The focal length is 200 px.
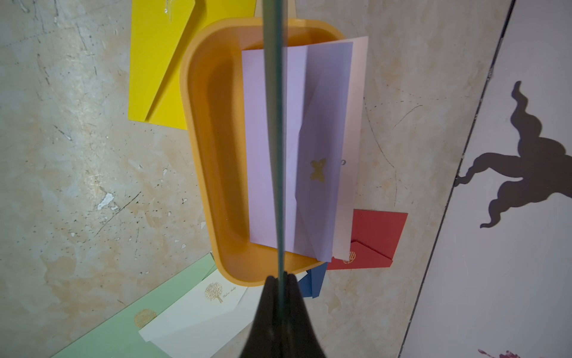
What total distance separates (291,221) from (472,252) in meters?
0.43

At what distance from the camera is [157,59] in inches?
7.68

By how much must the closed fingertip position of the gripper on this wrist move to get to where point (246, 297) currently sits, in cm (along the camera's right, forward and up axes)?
(-5.0, 21.3, -12.9)

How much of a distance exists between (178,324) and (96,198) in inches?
7.54

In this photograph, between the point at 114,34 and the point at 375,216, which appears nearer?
the point at 114,34

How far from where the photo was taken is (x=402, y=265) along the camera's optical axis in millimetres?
419

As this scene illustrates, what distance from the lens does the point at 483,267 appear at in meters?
0.40

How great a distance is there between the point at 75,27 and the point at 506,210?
654 mm

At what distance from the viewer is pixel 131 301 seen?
0.26 m

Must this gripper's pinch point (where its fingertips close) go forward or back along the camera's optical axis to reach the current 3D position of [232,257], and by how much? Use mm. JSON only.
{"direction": "forward", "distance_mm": 142}

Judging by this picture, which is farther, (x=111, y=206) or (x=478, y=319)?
(x=478, y=319)

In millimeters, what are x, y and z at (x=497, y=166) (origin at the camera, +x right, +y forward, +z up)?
(410, 375, 9)

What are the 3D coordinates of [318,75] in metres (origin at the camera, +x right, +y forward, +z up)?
(0.037, 0.188, 0.085)

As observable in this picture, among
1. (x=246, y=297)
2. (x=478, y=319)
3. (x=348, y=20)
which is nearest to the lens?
(x=348, y=20)

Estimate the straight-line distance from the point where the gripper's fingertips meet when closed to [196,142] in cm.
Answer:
12.4

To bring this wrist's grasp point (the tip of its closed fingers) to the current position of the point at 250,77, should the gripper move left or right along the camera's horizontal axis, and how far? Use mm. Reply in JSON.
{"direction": "left", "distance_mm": 31}

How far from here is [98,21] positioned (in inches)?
7.06

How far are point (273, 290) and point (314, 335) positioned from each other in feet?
0.08

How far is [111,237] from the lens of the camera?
231mm

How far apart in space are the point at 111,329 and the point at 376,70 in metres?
0.47

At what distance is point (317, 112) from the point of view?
197 mm

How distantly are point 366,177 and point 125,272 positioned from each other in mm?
357

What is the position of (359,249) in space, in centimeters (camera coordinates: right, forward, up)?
(14.5, 36.0, -12.9)

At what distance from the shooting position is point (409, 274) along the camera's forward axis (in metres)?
0.44

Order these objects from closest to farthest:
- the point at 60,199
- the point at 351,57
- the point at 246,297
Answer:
the point at 351,57
the point at 60,199
the point at 246,297

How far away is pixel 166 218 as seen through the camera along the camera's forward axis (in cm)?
24.4

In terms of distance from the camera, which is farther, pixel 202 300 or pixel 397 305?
pixel 397 305
